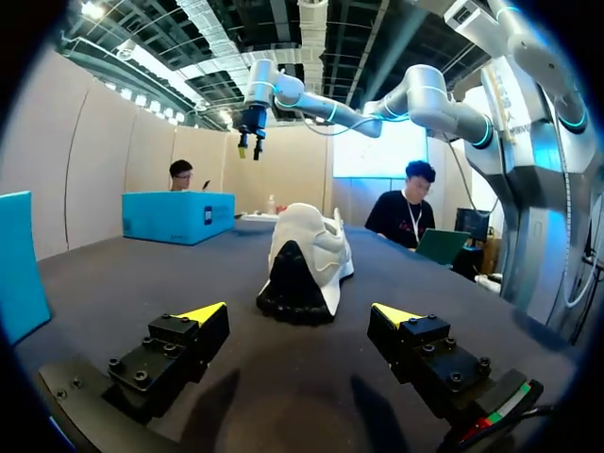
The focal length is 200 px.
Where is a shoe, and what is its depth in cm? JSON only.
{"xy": [311, 257], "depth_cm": 19.5}
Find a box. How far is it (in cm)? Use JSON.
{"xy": [175, 217], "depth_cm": 45.1}
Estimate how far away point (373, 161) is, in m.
1.850
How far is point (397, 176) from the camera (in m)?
1.686
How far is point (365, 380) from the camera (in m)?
0.114
